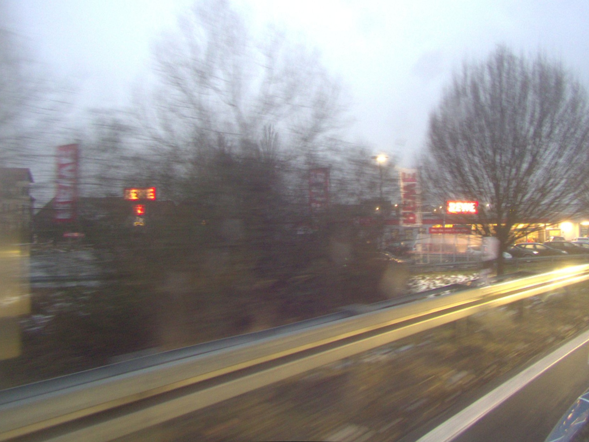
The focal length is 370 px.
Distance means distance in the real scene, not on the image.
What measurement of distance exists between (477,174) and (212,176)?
919 centimetres

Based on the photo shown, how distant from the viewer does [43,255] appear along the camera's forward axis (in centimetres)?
640

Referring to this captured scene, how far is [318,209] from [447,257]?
89.4 feet

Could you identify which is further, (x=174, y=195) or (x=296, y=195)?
(x=296, y=195)

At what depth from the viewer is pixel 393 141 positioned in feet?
19.7

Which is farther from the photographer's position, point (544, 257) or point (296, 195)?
point (544, 257)

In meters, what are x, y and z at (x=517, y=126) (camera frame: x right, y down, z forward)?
(6.45, -2.63, 10.48)

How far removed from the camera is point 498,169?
12.6 meters

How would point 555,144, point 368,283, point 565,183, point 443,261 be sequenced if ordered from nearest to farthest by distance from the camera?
point 565,183, point 555,144, point 368,283, point 443,261

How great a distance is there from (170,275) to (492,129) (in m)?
10.4

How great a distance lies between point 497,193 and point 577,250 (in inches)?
1170

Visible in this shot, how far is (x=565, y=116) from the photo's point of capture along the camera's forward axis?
11.7 metres

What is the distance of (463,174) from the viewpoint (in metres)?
13.2

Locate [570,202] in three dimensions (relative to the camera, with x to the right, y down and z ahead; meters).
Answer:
(8.24, -0.52, 10.83)

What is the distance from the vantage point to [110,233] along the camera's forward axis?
4.08m

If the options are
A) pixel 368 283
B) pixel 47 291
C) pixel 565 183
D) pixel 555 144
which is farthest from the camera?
pixel 368 283

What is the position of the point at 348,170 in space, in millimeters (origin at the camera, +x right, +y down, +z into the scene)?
(882, -801, 5992)

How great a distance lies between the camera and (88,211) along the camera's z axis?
455 cm

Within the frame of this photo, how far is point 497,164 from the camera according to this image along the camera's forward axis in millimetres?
11654

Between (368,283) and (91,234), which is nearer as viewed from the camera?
(91,234)

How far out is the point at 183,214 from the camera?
4.05 metres

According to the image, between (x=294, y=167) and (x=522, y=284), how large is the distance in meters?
19.5

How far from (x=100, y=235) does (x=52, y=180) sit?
336 cm
